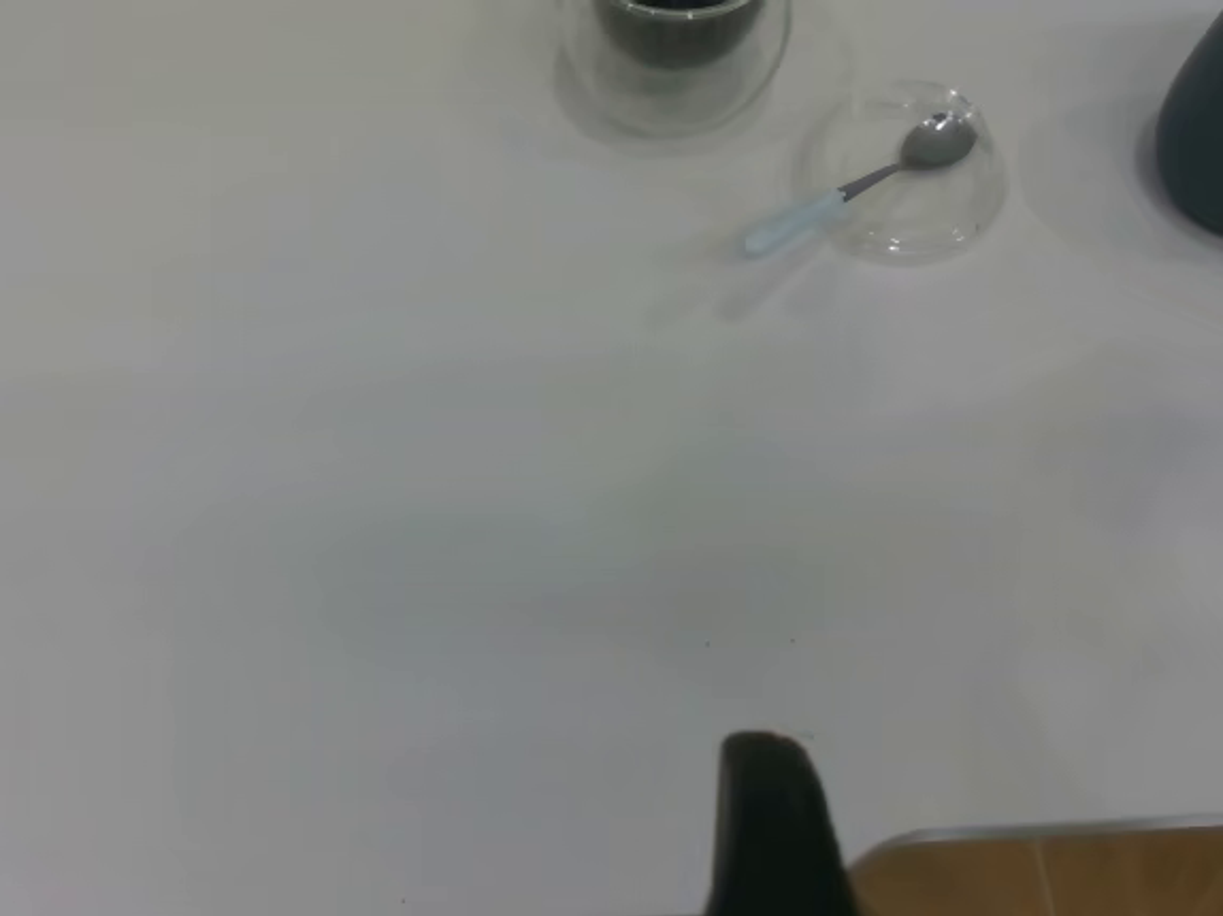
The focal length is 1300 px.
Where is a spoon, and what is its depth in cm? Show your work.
Pixel: (940, 139)
Endpoints: (745, 239), (970, 126)
Span in pixels = √((970 - 745)² + (239 - 126)²) = 252 px
Real span ≈ 11.5 cm
Depth = focal length · real span / span in pixels = 1300 · 11.5 / 252 = 59.3 cm
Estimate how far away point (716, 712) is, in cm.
47.4
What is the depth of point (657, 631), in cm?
48.8
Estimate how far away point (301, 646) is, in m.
0.488
